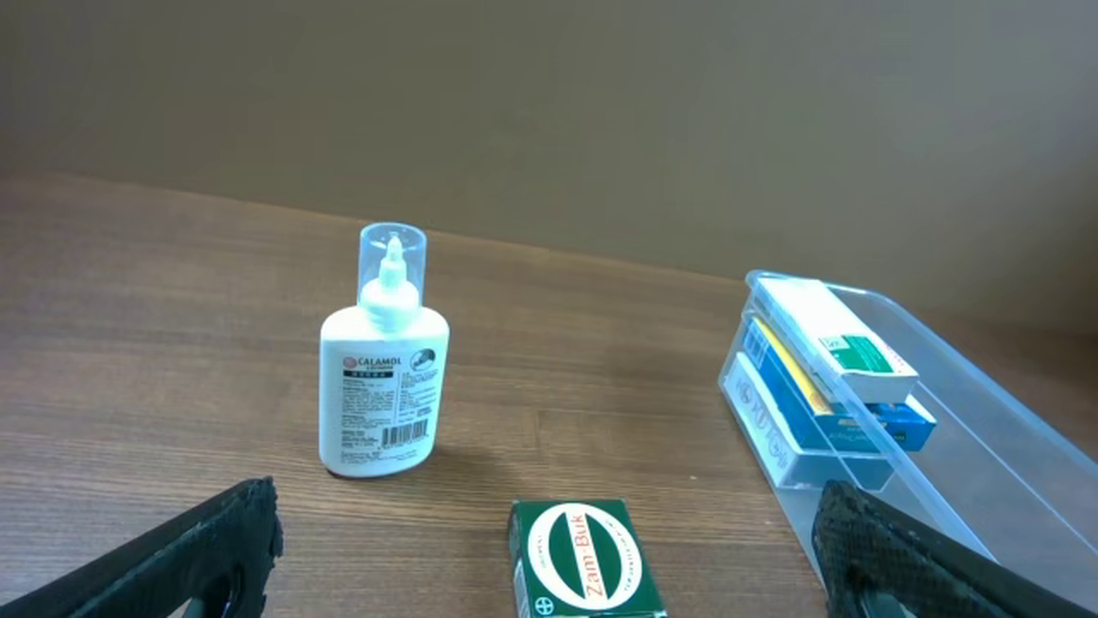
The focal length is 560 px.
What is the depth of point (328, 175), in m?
0.572
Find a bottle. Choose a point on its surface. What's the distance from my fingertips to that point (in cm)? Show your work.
Where the fingertips would meet: at (544, 507), depth: about 9.5 cm
Bottle: at (383, 335), depth: about 26.3 cm
Ahead = object depth - fingertip depth = 26.3 - 9.5 = 16.8 cm
Right of the fingertips: about -7.8 cm
Down from the fingertips: about -2.2 cm
Distance = sqrt(ahead^2 + right^2 + down^2) = sqrt(16.8^2 + (-7.8)^2 + (-2.2)^2) = 18.7 cm
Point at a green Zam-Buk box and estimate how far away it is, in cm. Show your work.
Position in the image: (577, 558)
Edge pixels: (512, 558), (644, 558)
Span in the image = 644 - 512 = 132 px
Real span: about 6.4 cm
Distance = focal length * real span / span in the image = 560 * 6.4 / 132 = 27.2 cm
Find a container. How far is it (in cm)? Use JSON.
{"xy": [997, 483], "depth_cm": 34.4}
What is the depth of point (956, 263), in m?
0.700
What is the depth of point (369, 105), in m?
0.540
